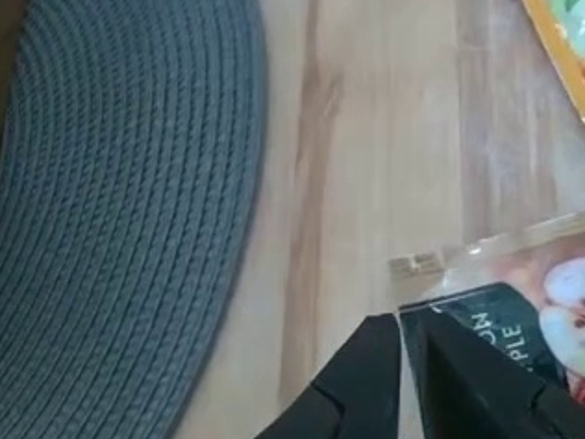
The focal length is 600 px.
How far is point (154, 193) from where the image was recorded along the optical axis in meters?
0.183

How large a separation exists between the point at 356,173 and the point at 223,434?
0.072 meters

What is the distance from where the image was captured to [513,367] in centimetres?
7.8

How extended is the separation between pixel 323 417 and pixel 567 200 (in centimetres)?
9.0

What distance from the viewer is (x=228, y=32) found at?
19.5cm

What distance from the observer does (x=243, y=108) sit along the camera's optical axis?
17.9 centimetres

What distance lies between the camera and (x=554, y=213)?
130 mm

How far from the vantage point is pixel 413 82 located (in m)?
0.159

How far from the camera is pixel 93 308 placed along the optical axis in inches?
6.88

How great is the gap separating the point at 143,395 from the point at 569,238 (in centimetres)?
11.1

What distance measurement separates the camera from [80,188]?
0.649 ft

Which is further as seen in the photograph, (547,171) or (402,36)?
(402,36)

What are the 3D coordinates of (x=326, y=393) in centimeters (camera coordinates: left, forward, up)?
(-0.4, 7.2, -2.1)

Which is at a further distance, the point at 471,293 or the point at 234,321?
the point at 234,321

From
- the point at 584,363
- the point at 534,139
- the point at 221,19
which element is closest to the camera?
the point at 584,363

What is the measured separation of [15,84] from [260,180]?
12.0 cm

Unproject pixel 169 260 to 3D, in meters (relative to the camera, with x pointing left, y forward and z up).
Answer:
(0.034, 0.171, -0.011)

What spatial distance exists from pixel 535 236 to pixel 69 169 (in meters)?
0.147

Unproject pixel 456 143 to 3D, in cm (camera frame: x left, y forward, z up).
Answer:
(-4.1, 14.7, 1.9)

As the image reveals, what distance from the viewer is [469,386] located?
73mm

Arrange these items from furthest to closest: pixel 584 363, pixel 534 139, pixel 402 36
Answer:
pixel 402 36, pixel 534 139, pixel 584 363

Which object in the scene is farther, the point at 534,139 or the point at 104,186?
the point at 104,186
